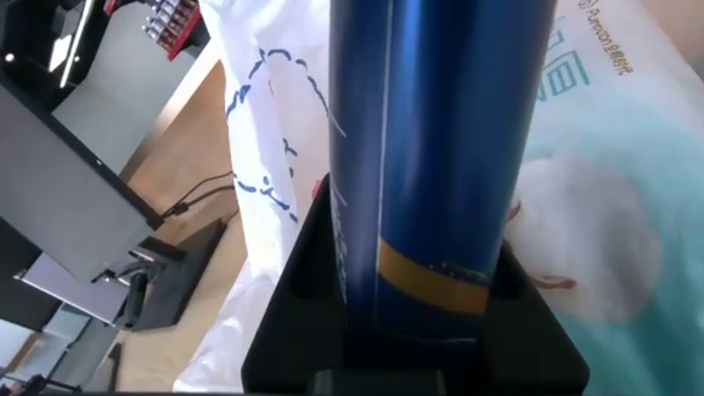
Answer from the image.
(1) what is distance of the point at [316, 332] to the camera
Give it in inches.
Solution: 2.8 inches
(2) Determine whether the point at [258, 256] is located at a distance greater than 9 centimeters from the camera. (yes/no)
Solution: yes
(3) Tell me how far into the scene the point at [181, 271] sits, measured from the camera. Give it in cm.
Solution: 68.1 centimeters
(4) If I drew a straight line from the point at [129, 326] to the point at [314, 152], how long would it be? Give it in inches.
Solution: 31.2 inches
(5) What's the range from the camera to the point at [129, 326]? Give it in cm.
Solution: 77.2 centimeters
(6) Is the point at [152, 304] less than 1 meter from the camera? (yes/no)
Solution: yes
